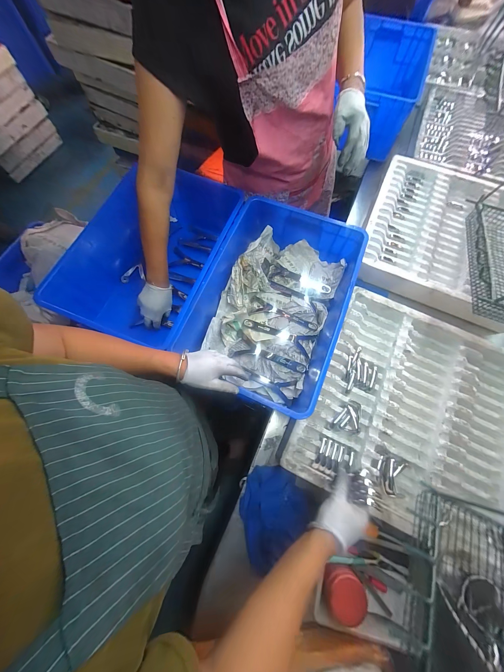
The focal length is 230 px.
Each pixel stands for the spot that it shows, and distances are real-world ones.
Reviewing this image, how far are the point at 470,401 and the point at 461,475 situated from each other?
0.614 ft

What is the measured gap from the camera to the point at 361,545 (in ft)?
1.783

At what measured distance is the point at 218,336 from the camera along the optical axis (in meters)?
0.660

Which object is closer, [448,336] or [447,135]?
[448,336]

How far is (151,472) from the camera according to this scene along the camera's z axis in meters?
0.242

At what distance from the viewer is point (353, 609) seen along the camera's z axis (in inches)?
18.50

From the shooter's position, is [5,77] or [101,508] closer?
[101,508]

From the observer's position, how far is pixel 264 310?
66.8 centimetres

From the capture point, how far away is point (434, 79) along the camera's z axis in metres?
1.071

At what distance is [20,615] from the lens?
13.5 cm

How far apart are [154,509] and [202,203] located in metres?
0.801

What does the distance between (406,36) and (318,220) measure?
107.8 cm

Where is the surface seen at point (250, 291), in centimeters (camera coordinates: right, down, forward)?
(-0.4, -13.3, 67.5)

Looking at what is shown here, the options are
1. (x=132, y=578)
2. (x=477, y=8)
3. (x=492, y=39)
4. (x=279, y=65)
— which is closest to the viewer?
(x=132, y=578)

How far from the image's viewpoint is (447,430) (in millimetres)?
566

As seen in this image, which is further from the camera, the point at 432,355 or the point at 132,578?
the point at 432,355

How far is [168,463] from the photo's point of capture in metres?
0.270

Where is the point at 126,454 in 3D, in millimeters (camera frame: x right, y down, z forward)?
(-130, 123, 235)

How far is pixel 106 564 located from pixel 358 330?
0.677 meters

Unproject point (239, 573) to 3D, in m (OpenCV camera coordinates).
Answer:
(-0.029, 0.539, 0.513)

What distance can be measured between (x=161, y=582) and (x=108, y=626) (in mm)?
61

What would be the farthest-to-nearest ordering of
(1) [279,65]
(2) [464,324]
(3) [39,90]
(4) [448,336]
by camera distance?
1. (3) [39,90]
2. (2) [464,324]
3. (4) [448,336]
4. (1) [279,65]

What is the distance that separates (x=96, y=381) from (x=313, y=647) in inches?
27.55
